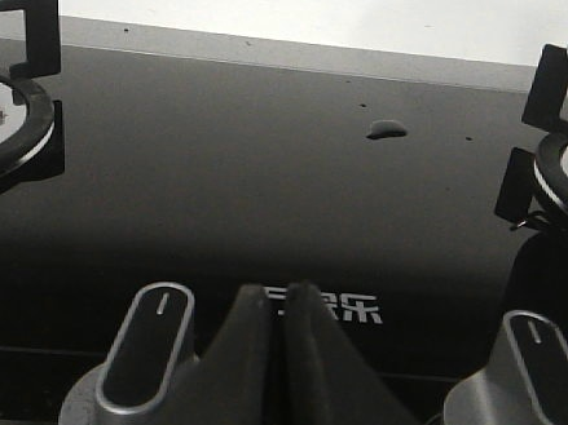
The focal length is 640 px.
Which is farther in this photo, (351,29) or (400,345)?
(351,29)

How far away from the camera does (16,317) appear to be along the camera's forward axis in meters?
0.218

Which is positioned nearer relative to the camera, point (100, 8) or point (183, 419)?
point (183, 419)

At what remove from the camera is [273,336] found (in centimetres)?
10.1

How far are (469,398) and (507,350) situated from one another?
1.6cm

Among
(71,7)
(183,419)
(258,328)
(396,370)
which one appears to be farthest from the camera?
(71,7)

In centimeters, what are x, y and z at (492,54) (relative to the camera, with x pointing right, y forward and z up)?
(18.6, 56.2, 14.1)

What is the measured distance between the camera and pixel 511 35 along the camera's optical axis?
55.3 centimetres

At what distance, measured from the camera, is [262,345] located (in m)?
0.092

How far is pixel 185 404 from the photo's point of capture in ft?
0.251

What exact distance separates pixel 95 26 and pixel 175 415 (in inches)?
19.70

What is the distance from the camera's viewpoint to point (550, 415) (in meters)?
0.143

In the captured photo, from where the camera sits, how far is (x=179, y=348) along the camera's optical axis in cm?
14.0

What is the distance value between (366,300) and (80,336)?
4.05 inches

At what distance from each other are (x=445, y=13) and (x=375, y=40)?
63 mm

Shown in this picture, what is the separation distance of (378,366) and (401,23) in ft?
1.308

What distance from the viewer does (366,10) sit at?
538mm

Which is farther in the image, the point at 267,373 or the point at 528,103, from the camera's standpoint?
the point at 528,103

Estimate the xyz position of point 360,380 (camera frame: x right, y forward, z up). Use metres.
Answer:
(0.010, 0.084, -0.021)

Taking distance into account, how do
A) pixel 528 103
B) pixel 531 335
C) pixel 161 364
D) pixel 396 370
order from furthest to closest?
pixel 528 103
pixel 396 370
pixel 531 335
pixel 161 364

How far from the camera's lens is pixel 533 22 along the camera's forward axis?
1.795ft

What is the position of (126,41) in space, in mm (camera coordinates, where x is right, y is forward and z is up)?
(-124, 489, 133)

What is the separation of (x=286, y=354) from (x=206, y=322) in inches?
4.98
